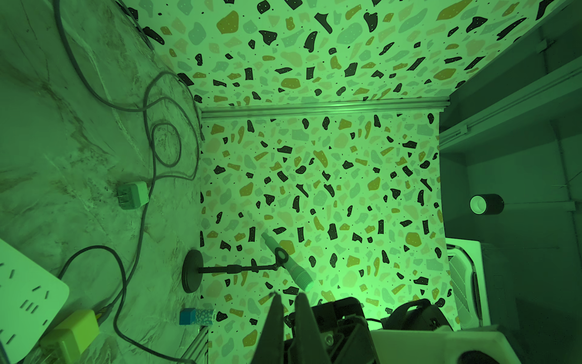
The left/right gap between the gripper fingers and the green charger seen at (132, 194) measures 0.27 m left.
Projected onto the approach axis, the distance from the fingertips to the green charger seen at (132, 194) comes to 0.25 m.
